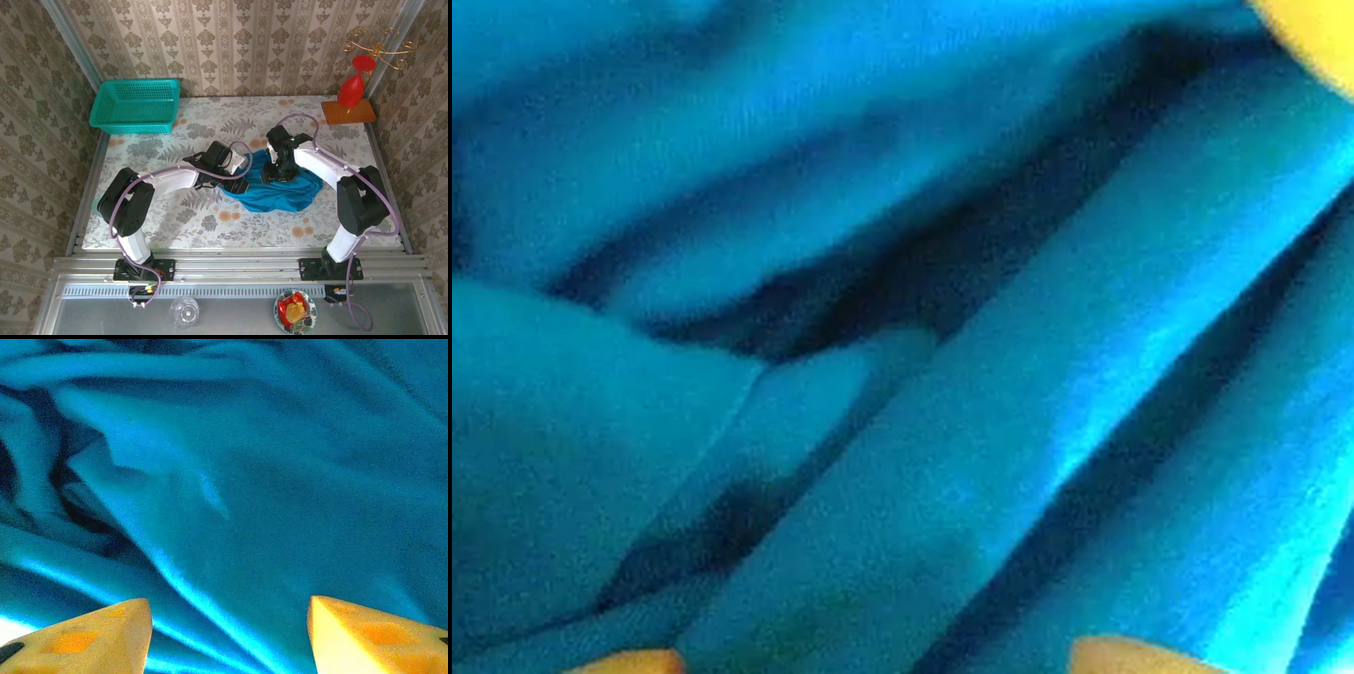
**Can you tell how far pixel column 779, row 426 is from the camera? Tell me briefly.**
Estimated at 0.106 m.

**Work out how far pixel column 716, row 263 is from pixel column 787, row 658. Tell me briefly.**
Roughly 0.043 m in a straight line.

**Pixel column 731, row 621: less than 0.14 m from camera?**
Yes

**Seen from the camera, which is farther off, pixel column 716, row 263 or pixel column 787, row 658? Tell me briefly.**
Pixel column 716, row 263, by depth.

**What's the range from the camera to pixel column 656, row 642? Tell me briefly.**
Looks like 0.098 m.

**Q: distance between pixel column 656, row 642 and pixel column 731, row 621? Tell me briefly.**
Around 0.009 m, point to point.

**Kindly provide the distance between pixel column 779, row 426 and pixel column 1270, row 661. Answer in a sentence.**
I'd say 0.056 m.

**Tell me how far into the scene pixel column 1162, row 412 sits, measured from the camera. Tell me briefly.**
Estimated at 0.111 m.

